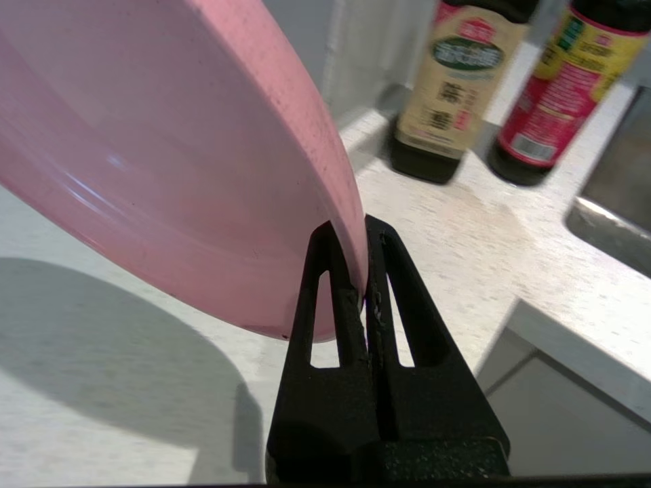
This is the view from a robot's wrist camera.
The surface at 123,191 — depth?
Roughly 0.193 meters from the viewpoint.
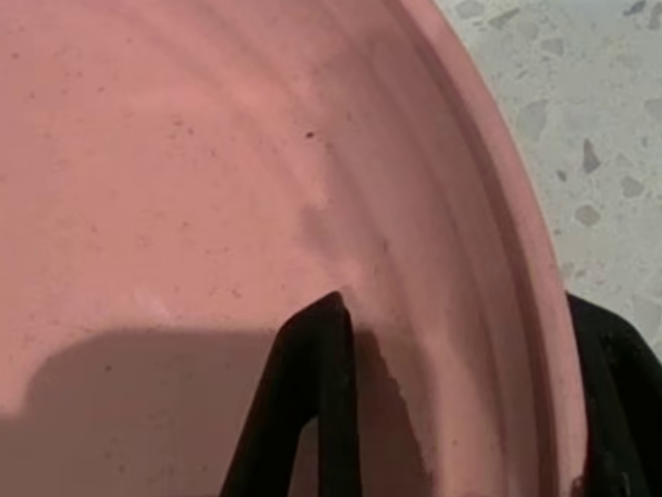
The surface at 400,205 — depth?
Roughly 0.126 meters from the viewpoint.
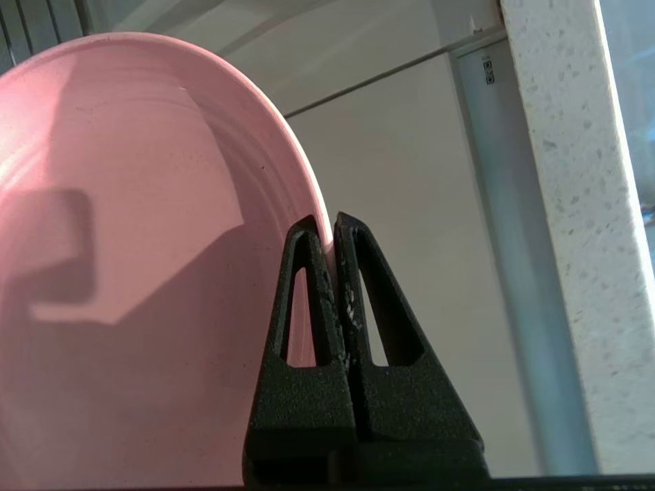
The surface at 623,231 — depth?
Roughly 0.241 meters from the viewpoint.
